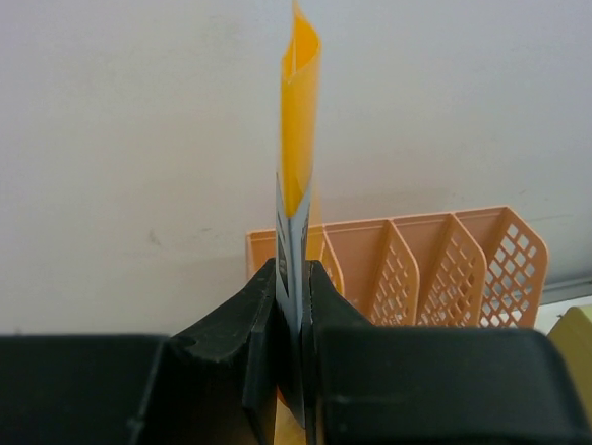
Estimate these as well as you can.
**Question:** What's the depth of the spot at pixel column 21, row 271 in this frame (cm)? Leave out the unit.
**Answer:** 47

**Question:** What's the depth of the spot at pixel column 3, row 291 in this frame (cm)? Leave out the unit.
**Answer:** 48

**Question:** What's the depth of the spot at pixel column 551, row 230 in this frame (cm)? Leave out the unit.
**Answer:** 69

**Question:** What's the depth of the spot at pixel column 357, row 141 in this frame (cm)? Leave out the unit.
**Answer:** 48

**Question:** What's the depth of the spot at pixel column 392, row 193 in this frame (cm)? Leave out the unit.
**Answer:** 55

**Question:** What's the depth of the spot at pixel column 227, row 79 in this frame (cm)? Leave out the unit.
**Answer:** 40

**Question:** Tell me the distance from the camera to the spot at pixel column 550, row 113. [cm] Leave out the unit.
**Answer:** 53

